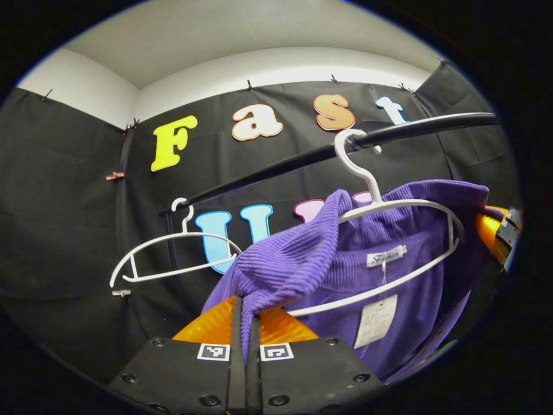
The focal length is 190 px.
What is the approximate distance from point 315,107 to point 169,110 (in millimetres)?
826

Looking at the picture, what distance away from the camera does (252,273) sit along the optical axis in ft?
0.408

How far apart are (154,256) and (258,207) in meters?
0.589

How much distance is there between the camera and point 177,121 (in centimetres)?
80.0

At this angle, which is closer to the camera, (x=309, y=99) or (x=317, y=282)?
(x=317, y=282)

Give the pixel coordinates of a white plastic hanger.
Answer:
(377,206)

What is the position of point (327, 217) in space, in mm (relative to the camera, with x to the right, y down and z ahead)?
(39, 9, 137)

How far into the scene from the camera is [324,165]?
2.394 feet

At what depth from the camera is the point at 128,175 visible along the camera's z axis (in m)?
0.784

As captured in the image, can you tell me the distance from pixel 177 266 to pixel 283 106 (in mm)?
894

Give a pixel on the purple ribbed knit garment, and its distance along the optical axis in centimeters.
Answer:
(377, 276), 16.0 centimeters

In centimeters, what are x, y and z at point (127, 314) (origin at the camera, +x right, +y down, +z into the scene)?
(-76.9, 67.4, 58.4)

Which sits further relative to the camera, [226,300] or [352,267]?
[352,267]

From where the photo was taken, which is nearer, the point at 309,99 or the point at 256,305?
the point at 256,305

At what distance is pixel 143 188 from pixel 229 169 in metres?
0.491

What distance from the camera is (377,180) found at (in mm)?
702

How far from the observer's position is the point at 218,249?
0.708 meters

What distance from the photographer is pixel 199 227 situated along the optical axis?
0.723 m

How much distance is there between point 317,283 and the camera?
4.05 inches
